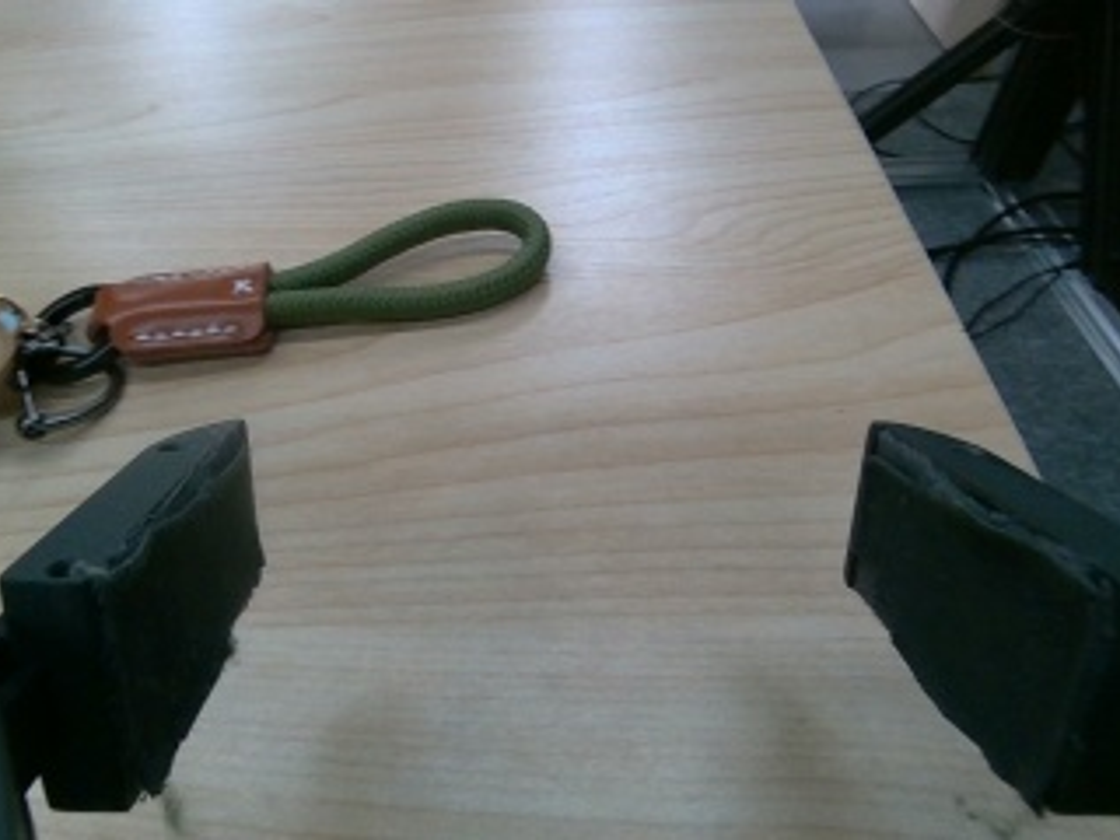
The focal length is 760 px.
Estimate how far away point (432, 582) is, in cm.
12.8
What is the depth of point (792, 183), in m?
0.19
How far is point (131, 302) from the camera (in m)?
0.16
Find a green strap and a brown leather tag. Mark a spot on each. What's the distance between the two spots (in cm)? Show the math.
Green strap: at (309, 302), depth: about 16.6 cm
Brown leather tag: at (180, 316), depth: about 16.1 cm
Difference in the image plane: about 2.7 cm
Depth difference = 16.6 - 16.1 = 0.5 cm
Total distance = sqrt(difference in the image plane^2 + depth difference^2) = sqrt(2.7^2 + 0.5^2) = 2.7 cm
